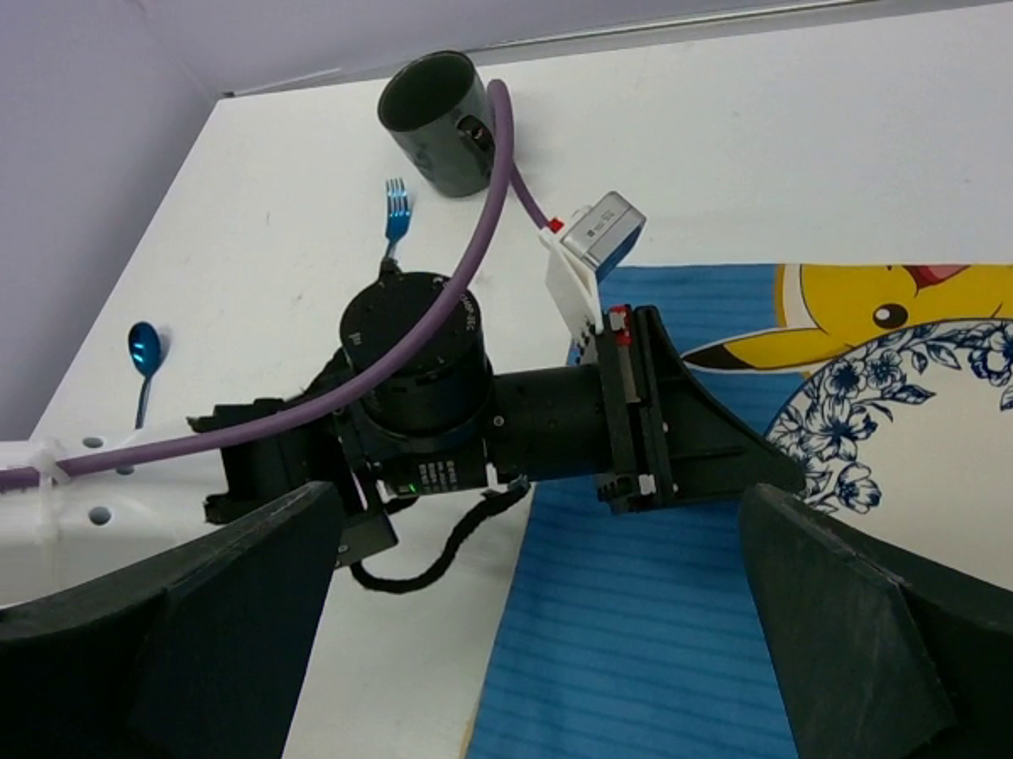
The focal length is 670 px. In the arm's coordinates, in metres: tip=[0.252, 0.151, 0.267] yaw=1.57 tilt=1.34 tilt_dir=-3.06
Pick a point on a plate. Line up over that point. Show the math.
Plate: at (937, 438)
Where the gripper would land: (709, 641)
Offset right in the image ≈ 0.137 m
Offset up in the image ≈ 0.099 m
Image right, in the arm's axes = (cos(yaw), sin(yaw)) = (cos(1.57), sin(1.57)) = (0.001, 1.000)
Image up, in the arm's axes = (-sin(yaw), cos(yaw)) = (-1.000, 0.001)
Move = offset right × image right + offset up × image up = 0.137 × (0.001, 1.000) + 0.099 × (-1.000, 0.001) = (-0.099, 0.137) m
Target = tip + move = (0.252, 0.151) + (-0.099, 0.137) = (0.153, 0.288) m
Distance to move = √((-0.099)² + 0.137²) = 0.169 m
Lined up before moving (within 0.02 m)? 0.169 ≥ 0.02, so no
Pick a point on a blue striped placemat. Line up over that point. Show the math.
Blue striped placemat: at (629, 697)
Where the gripper would land: (709, 641)
Offset right in the image ≈ -0.046 m
Offset up in the image ≈ -0.027 m
Image right, in the arm's axes = (cos(yaw), sin(yaw)) = (cos(1.57), sin(1.57)) = (0.001, 1.000)
Image up, in the arm's axes = (-sin(yaw), cos(yaw)) = (-1.000, 0.001)
Move = offset right × image right + offset up × image up = -0.046 × (0.001, 1.000) + (-0.027) × (-1.000, 0.001) = (0.027, -0.046) m
Target = tip + move = (0.252, 0.151) + (0.027, -0.046) = (0.279, 0.105) m
Distance to move = √(0.027² + (-0.046)²) = 0.053 m
Lined up before moving (within 0.02 m)? 0.053 ≥ 0.02, so no
